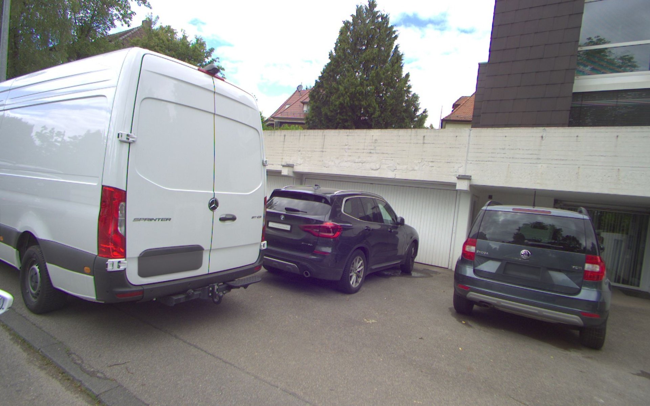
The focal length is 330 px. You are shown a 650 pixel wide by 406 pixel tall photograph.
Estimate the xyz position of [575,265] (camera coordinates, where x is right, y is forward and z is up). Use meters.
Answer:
(2.88, 3.87, -0.59)

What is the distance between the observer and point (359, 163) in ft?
31.6

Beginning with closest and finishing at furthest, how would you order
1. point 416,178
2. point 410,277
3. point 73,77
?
point 73,77
point 410,277
point 416,178

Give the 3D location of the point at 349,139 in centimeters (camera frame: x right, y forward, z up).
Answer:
(69, 981, 205)

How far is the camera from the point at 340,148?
994 centimetres

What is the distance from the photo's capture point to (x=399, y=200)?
9640 millimetres

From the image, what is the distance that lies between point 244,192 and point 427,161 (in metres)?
6.05

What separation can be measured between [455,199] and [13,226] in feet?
28.2

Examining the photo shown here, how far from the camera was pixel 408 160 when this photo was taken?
349 inches

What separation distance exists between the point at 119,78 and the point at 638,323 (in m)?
7.85

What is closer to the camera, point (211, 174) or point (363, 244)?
point (211, 174)

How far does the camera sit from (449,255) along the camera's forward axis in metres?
8.88

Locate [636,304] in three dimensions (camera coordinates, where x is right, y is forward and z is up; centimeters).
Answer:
(629, 678, -181)

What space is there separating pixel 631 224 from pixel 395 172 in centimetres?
755

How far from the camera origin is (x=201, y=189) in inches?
131

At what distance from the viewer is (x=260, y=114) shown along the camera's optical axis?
13.5ft

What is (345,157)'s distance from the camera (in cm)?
985

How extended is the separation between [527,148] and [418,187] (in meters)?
2.78

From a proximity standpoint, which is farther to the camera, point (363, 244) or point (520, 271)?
point (363, 244)

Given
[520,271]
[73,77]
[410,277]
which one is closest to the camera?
[73,77]

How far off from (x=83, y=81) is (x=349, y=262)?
3.84 metres

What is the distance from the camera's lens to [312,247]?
4.88m
